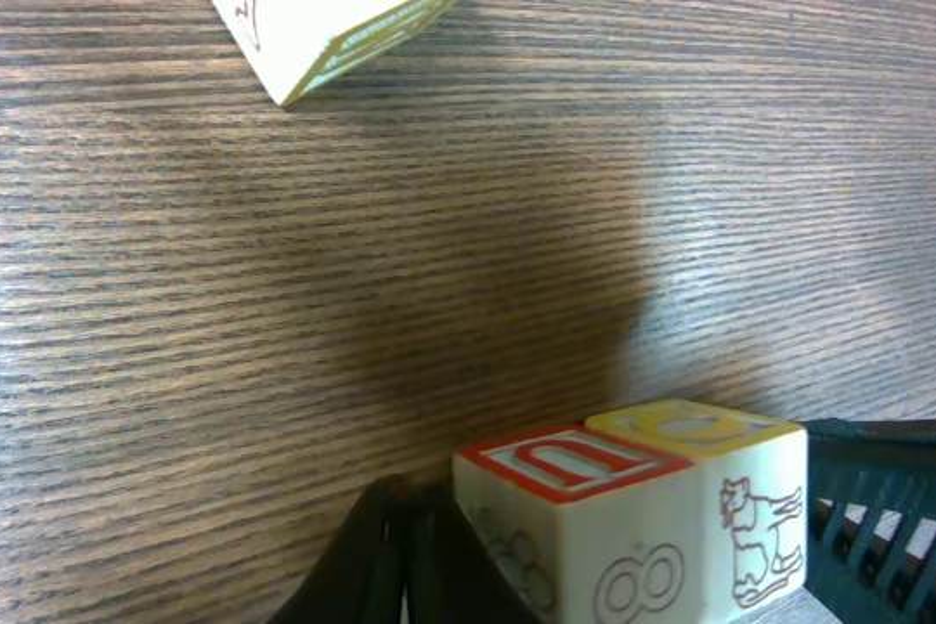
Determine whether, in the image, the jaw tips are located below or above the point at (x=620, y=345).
below

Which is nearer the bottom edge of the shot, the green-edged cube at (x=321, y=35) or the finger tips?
the finger tips

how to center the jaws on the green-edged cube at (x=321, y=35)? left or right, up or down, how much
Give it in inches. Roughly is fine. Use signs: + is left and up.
[0, 3]

